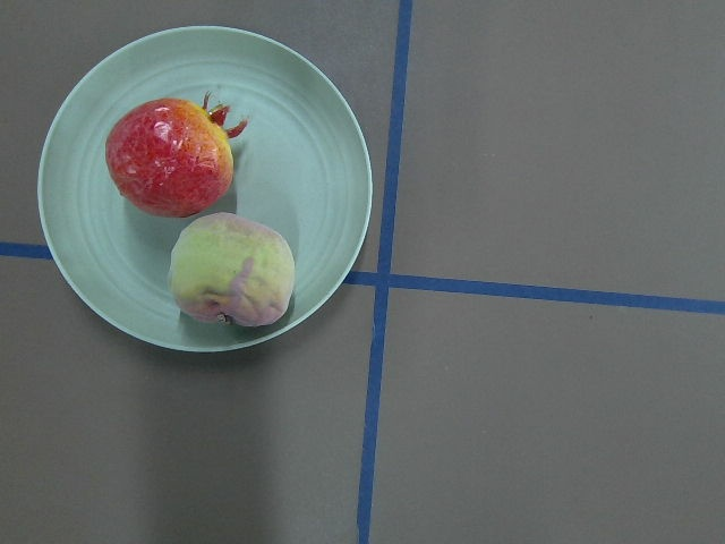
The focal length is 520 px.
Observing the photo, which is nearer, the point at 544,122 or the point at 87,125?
the point at 87,125

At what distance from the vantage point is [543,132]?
410 millimetres

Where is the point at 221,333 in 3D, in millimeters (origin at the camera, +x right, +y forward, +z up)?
(-99, 365, -45)

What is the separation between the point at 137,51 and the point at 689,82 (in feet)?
1.40

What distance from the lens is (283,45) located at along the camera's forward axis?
0.38 metres

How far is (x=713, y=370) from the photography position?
1.340 ft

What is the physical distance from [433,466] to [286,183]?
23.7 centimetres

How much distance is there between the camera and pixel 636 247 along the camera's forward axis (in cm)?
41.0

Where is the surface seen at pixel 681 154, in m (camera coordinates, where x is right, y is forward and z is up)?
(0.255, 0.417, 0.092)

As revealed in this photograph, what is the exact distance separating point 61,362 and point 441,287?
11.06 inches

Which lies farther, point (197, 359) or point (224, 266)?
point (197, 359)

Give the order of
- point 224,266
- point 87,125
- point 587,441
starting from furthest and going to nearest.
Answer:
point 587,441 → point 87,125 → point 224,266

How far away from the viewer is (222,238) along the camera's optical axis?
314 mm

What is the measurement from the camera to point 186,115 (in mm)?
325

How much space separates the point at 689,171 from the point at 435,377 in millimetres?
262

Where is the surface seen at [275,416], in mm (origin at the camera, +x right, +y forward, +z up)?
(-63, 382, -107)

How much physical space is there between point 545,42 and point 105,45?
13.34 inches

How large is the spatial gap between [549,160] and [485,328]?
0.14 m

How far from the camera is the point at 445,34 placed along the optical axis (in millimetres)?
410

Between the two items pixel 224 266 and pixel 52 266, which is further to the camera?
pixel 52 266

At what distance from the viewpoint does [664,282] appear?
41.0 centimetres

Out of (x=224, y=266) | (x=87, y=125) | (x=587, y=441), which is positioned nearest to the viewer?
(x=224, y=266)

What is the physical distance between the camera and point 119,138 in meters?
0.32
